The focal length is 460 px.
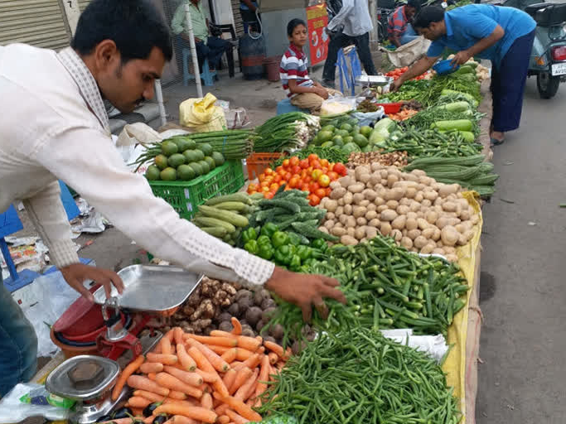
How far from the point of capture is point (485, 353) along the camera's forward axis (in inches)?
141

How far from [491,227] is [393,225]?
223 centimetres

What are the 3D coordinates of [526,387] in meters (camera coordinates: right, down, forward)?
(1.71, 1.24, 3.22)

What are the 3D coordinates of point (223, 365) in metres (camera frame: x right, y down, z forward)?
(-0.31, 0.81, 2.44)

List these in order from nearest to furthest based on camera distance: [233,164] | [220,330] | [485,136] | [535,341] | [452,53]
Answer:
[220,330] → [535,341] → [233,164] → [485,136] → [452,53]

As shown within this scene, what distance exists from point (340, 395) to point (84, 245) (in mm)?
4255

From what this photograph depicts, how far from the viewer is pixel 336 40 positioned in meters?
10.3

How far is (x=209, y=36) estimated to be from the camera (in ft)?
40.8

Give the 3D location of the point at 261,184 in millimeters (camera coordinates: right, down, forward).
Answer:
(-213, -275, 4565)

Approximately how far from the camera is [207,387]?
2.35 metres

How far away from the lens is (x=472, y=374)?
8.33 ft

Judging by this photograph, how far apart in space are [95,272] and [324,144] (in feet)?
11.7

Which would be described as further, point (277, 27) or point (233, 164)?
point (277, 27)

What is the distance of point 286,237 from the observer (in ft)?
11.4

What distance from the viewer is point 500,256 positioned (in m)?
4.74

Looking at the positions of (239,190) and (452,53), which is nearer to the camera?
(239,190)

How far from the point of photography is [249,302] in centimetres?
306

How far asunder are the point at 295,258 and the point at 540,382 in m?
1.95

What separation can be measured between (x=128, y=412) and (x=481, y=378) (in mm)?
2472

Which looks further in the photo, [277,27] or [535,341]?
[277,27]

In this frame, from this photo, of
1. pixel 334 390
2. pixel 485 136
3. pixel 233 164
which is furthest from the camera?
pixel 485 136

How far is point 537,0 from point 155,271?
1193 cm

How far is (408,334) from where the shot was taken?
8.49 feet
